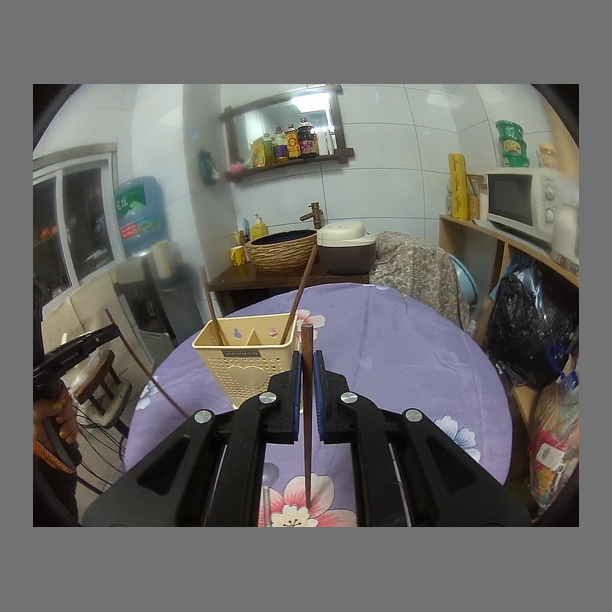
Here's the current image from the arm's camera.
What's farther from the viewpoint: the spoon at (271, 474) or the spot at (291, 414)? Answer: spoon at (271, 474)
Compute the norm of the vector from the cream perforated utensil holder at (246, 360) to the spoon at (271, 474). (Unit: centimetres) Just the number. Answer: 17.1
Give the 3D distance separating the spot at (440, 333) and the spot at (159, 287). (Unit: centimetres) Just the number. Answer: 111.7
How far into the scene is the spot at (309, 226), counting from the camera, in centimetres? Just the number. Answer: 120.1
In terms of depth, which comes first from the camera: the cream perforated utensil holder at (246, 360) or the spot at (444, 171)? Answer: cream perforated utensil holder at (246, 360)
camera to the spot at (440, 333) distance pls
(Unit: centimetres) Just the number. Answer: 41.0
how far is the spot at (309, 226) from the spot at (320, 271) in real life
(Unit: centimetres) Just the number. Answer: 45.5
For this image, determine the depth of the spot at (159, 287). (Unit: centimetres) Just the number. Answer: 83.3
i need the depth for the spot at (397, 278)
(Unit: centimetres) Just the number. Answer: 75.2
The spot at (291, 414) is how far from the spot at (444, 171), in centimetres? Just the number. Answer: 139.1
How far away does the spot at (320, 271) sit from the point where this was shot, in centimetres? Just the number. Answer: 88.6
